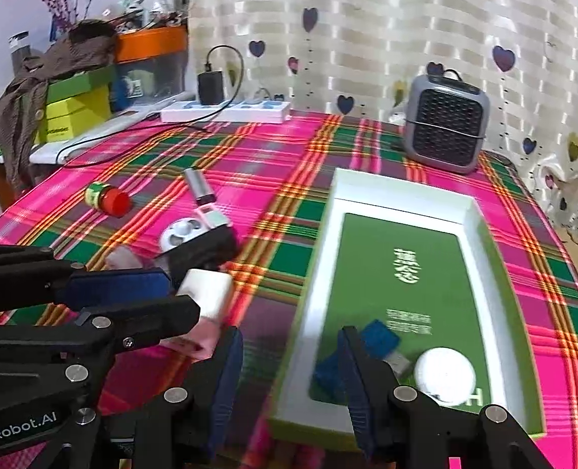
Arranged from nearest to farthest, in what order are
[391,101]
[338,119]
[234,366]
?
[234,366], [338,119], [391,101]

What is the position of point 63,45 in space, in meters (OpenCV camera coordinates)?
(-0.526, -0.461, 0.486)

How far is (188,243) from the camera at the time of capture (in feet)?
0.737

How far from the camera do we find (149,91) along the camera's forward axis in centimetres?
72.3

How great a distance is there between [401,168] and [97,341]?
1.312 ft

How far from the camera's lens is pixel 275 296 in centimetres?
21.9

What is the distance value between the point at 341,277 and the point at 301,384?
0.093 meters

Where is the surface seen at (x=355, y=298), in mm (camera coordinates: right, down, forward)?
(47, 46, 215)

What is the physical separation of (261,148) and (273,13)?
47.7 cm

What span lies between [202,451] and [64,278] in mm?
104

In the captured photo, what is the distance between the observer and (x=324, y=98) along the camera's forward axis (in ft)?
2.259

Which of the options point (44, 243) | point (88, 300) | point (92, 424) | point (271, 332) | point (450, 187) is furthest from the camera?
point (450, 187)

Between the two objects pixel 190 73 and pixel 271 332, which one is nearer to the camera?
pixel 271 332

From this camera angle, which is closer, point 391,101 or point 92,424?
point 92,424

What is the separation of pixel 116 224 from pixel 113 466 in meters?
0.277

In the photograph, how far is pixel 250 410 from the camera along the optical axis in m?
0.152

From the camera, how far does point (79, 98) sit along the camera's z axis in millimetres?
536

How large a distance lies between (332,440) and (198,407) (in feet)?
0.276

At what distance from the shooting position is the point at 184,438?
2.50 inches

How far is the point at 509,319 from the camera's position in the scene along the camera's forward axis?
17.0 cm

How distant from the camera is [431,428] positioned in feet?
0.195

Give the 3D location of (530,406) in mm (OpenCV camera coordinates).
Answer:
(137, 93, 114)
